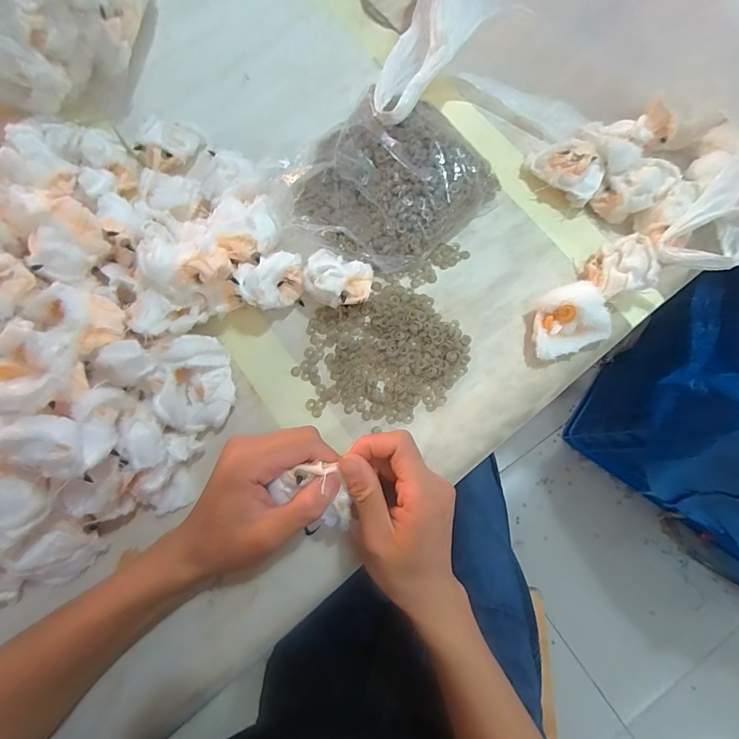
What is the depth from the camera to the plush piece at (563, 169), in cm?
37.7
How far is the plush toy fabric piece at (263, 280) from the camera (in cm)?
34.6
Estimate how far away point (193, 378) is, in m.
0.300
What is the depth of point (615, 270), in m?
0.326
